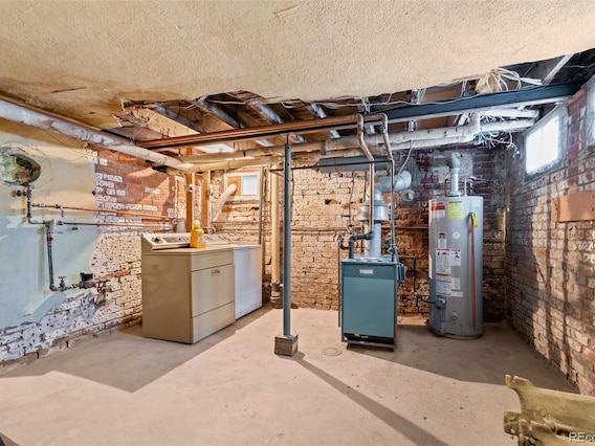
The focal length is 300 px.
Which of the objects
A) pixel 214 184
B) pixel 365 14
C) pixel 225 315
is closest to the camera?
pixel 365 14

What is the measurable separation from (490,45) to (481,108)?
86 centimetres

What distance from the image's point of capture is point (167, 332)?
320 centimetres

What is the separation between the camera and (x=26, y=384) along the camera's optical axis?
7.59 feet

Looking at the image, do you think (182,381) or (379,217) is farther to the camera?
(379,217)

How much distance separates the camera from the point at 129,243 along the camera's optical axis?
372 centimetres

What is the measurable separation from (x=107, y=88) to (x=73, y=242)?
1732mm

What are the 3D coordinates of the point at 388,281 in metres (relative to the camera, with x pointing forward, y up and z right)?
(2.94, -0.58, 0.90)

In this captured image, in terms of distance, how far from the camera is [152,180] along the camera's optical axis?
408 cm

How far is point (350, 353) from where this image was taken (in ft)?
9.43

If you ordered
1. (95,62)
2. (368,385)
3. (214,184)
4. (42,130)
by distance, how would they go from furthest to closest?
(214,184)
(42,130)
(368,385)
(95,62)

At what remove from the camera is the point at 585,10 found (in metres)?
1.38

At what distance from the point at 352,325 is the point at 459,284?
4.31 ft

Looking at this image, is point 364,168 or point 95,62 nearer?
point 95,62

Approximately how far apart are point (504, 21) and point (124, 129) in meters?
3.62

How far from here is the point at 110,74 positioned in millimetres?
2035

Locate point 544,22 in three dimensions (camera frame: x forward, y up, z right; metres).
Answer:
(1.45, 0.99, 1.21)

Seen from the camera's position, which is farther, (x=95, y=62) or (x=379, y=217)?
(x=379, y=217)

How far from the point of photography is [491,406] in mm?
1983

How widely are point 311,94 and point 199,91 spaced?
32.7 inches

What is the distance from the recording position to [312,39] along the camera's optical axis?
5.30ft

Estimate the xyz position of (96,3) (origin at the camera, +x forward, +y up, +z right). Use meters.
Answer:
(1.38, 1.01, -0.92)

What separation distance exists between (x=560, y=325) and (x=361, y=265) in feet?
5.44
